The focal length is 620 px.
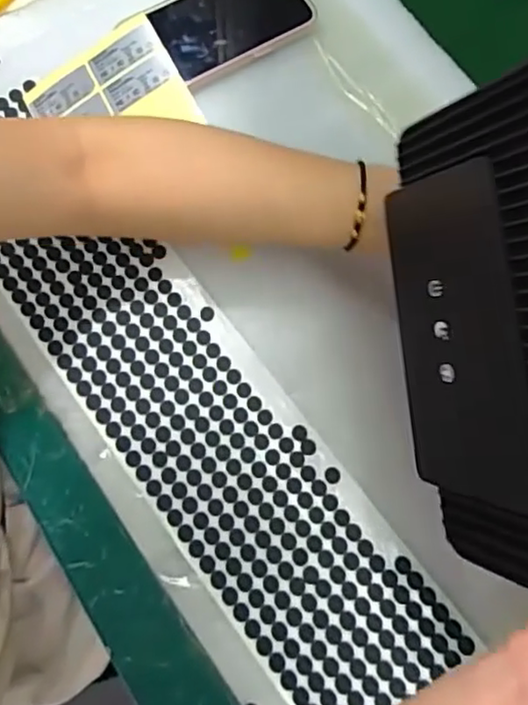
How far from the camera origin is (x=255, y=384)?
42.2 cm

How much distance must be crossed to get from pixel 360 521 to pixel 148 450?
14.0 centimetres

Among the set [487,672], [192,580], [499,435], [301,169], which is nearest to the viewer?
[487,672]

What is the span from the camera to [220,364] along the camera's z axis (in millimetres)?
422

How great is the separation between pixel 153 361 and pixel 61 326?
65 mm

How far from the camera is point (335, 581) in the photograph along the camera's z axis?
41.4 cm

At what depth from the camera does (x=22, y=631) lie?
458 mm

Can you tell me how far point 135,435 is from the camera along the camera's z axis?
41.0 centimetres

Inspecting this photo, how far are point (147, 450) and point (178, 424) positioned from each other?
2.5 centimetres

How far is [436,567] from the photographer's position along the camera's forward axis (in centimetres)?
41.5

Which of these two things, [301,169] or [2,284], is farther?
[2,284]

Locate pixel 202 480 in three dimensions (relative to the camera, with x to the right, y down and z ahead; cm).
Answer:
(-4.0, 7.5, 41.2)

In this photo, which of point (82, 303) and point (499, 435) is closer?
point (499, 435)

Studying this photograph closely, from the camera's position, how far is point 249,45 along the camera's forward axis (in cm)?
43.3

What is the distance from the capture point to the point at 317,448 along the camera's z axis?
0.42 meters

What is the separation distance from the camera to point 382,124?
0.46 m

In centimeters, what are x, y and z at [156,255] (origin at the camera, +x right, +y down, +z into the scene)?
(-7.5, -6.9, 42.3)

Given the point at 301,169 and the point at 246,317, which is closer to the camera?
the point at 301,169

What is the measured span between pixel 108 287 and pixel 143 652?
219 mm

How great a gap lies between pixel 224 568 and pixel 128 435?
0.10 metres

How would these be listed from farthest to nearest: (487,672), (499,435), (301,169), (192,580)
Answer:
1. (192,580)
2. (301,169)
3. (499,435)
4. (487,672)

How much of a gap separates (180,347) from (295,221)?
12.4cm

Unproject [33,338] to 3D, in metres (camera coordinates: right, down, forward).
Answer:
(-0.153, -0.012, 0.410)
